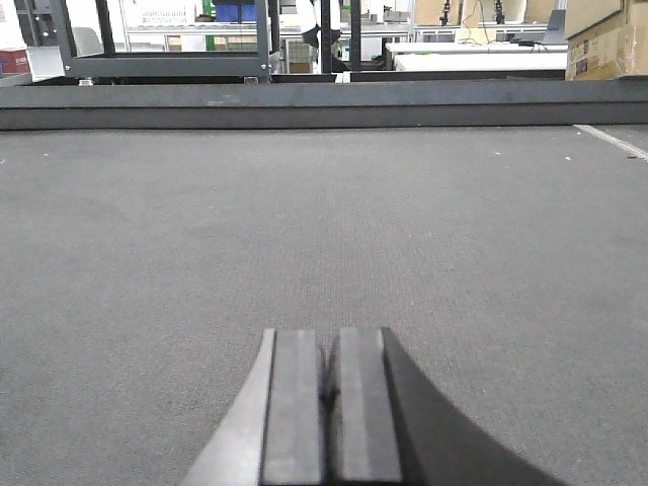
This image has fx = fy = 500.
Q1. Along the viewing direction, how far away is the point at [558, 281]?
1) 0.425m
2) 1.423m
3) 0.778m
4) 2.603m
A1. 1) 0.425m

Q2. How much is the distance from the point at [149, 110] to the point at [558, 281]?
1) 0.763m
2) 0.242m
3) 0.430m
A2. 1) 0.763m

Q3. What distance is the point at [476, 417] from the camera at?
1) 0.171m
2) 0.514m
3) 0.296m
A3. 3) 0.296m

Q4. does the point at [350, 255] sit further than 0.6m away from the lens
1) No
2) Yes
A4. 1) No

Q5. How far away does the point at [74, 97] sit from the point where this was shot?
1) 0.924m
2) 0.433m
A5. 1) 0.924m

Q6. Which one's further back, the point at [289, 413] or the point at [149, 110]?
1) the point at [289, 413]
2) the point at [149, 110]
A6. 2) the point at [149, 110]

